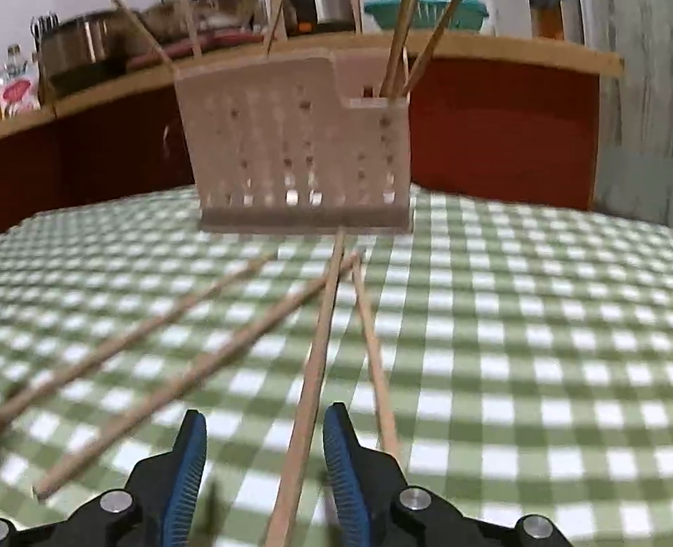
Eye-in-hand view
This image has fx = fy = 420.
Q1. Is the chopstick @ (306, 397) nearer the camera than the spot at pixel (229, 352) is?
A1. Yep.

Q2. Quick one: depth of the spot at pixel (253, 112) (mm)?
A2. Around 294 mm.

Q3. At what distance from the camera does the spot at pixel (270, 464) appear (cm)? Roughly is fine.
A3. Around 14 cm.

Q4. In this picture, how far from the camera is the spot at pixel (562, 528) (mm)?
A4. Around 109 mm.

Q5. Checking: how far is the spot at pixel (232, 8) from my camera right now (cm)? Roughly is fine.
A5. Around 82 cm.

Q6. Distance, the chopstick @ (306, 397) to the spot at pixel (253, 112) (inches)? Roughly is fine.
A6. Around 9 in.

